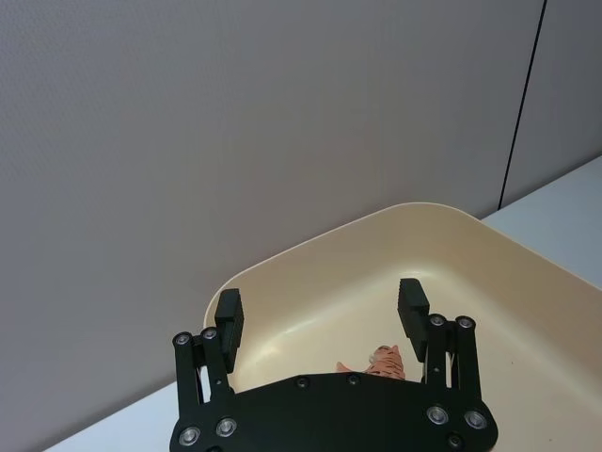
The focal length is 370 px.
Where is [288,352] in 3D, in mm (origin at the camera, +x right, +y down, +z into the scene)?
(-10, 102, 302)

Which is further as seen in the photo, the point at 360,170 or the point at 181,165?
the point at 360,170

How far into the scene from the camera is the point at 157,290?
0.257m

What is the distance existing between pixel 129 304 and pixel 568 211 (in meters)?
0.495

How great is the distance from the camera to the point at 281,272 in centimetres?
29.2

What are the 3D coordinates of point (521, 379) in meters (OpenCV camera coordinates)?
(0.171, 0.117, 0.283)

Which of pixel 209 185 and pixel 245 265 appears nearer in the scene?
pixel 209 185

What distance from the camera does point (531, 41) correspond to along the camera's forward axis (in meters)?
0.336

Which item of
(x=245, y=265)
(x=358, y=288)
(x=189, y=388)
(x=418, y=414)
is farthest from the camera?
(x=358, y=288)

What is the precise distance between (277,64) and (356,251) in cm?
17.4

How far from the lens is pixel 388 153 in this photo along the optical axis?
0.310 metres

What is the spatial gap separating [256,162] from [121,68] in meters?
0.095

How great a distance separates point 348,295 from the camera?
0.342 metres

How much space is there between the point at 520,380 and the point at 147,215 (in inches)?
11.67

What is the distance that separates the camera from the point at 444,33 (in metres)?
0.270

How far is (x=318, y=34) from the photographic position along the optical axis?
218mm

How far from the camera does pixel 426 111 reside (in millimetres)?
306

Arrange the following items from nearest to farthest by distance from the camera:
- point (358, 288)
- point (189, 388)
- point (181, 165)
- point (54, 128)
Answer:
point (189, 388), point (54, 128), point (181, 165), point (358, 288)

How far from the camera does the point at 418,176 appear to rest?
13.74 inches

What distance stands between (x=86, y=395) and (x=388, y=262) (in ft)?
0.902

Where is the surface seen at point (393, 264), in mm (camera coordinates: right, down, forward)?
(92, 36, 363)

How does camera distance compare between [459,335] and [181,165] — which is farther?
[181,165]

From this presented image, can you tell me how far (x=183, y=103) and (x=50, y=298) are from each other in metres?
0.140
